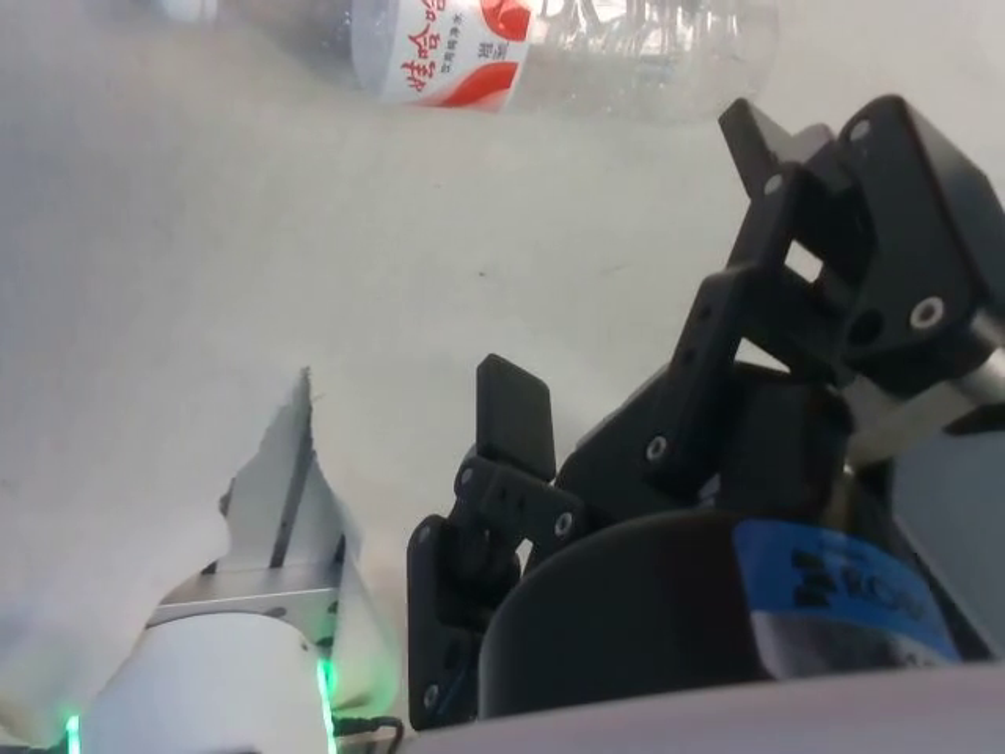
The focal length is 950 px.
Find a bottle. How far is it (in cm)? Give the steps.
Pixel: (661, 62)
Edges: (354, 61), (771, 61)
Size in pixels = 771 - 354 = 417 px
True size ≈ 16.3 cm
Distance from the camera = focal length × true size / size in pixels = 950 × 16.3 / 417 = 37.1 cm
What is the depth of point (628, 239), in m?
0.50
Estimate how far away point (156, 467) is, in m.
0.50
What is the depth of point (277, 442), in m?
0.52
